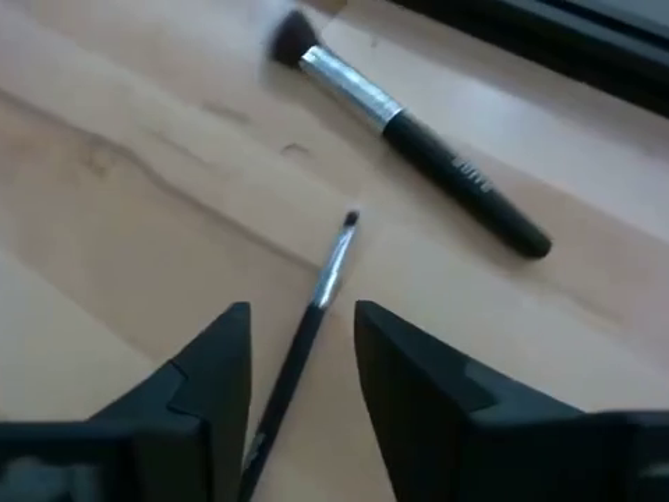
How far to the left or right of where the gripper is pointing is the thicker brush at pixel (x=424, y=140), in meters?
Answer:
Right by 0.05 m
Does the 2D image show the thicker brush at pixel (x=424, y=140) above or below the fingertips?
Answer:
Above
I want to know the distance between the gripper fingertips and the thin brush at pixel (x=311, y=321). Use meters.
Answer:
~0.04 m
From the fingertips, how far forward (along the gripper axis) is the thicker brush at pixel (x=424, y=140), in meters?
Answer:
~0.07 m
